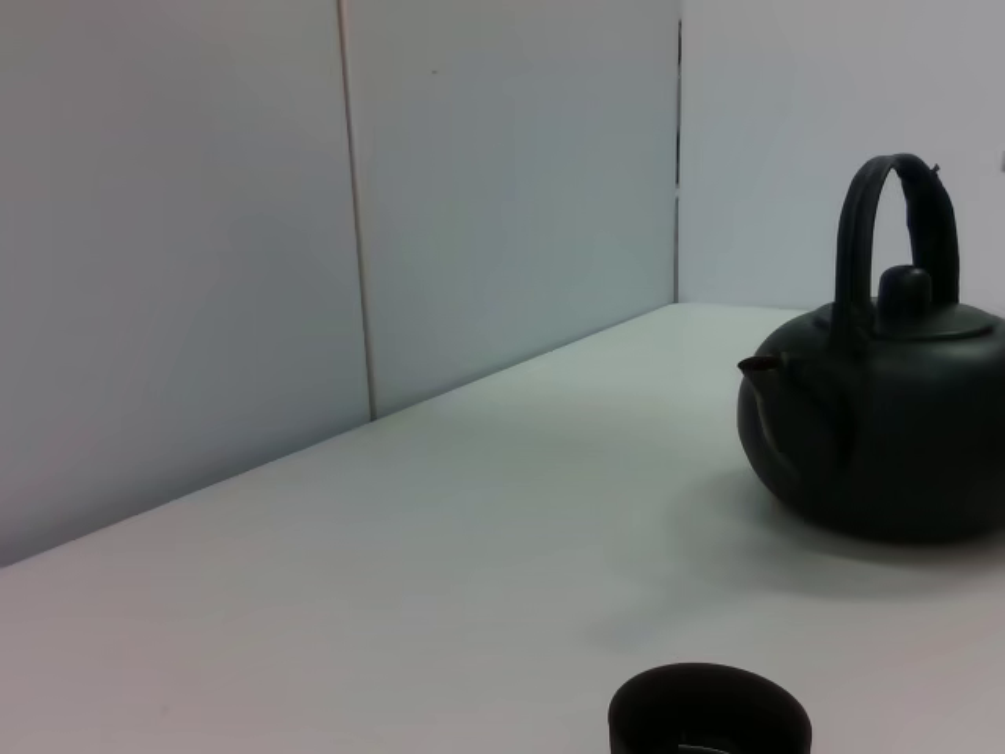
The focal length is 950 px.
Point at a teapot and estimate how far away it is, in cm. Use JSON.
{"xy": [870, 415], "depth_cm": 37.7}
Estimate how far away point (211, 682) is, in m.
0.332
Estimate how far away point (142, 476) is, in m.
0.491
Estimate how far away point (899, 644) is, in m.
0.331
